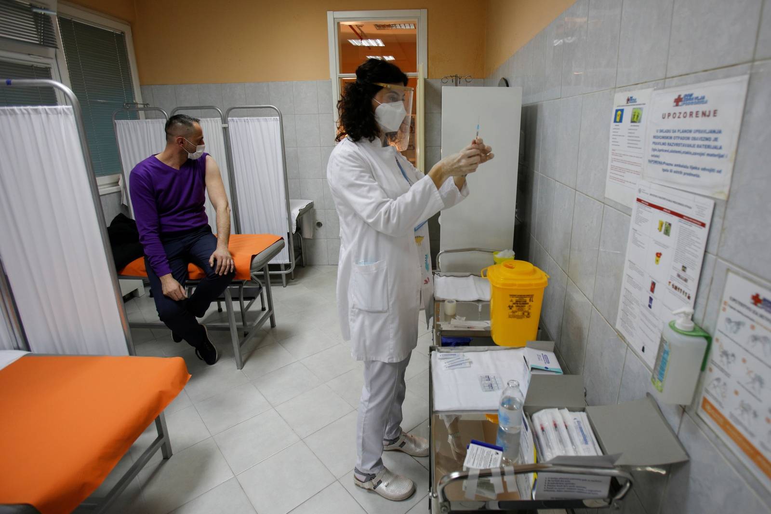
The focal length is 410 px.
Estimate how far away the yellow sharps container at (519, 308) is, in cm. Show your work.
Opposite edges: (515, 259), (515, 347)
Real size: about 32.5 cm
Size in the image = 347 - 259 = 88 px
Distance = focal length * real size / size in the image = 410 * 32.5 / 88 = 151.4 cm
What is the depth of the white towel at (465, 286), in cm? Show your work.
Opposite edges: (433, 287), (489, 288)
Real size: about 27.2 cm
Size in the image = sqrt((489 - 433)^2 + (288 - 287)^2) = 56 px
Distance = focal length * real size / size in the image = 410 * 27.2 / 56 = 199.1 cm
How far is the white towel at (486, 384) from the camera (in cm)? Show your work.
Opposite edges: (431, 379), (529, 376)
Real size: about 30.5 cm
Size in the image = sqrt((529 - 431)^2 + (379 - 376)^2) = 98 px
Distance = focal length * real size / size in the image = 410 * 30.5 / 98 = 127.6 cm
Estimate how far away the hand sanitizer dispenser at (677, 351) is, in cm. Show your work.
Opposite edges: (692, 310), (667, 404)
Real size: about 18.2 cm
Size in the image = sqrt((692 - 667)^2 + (404 - 310)^2) = 97 px
Distance = focal length * real size / size in the image = 410 * 18.2 / 97 = 76.9 cm
